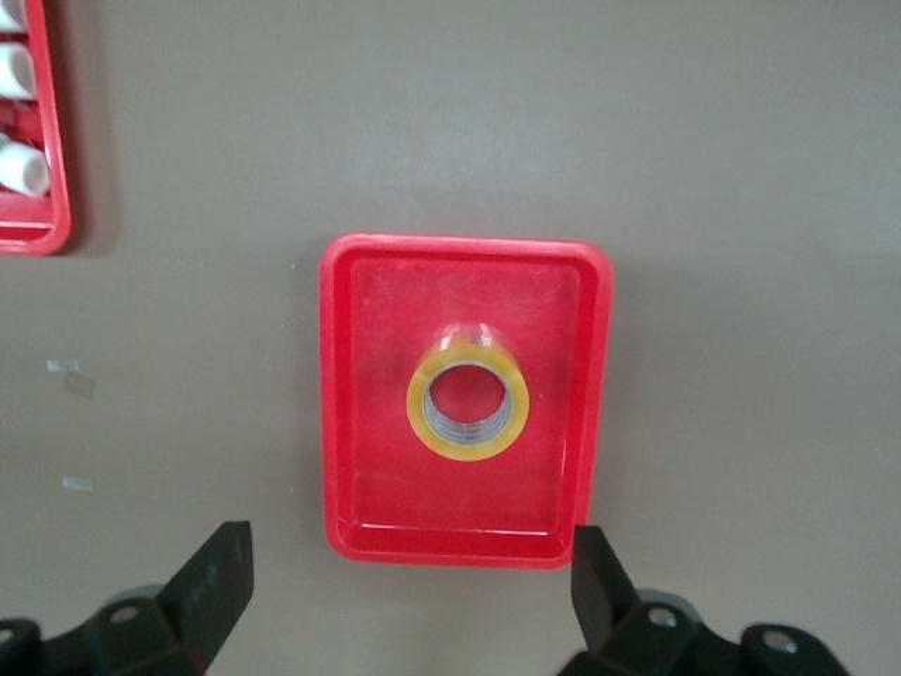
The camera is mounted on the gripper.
gripper tip distance to the tape at [468, 442]: 13.7 inches.
sideways offset of the red tray at [404, 503] from fingertips: Left 1.5 inches.
the red tray at [404, 503] forward separation from the gripper tips along the gripper's axis: 15.6 inches.
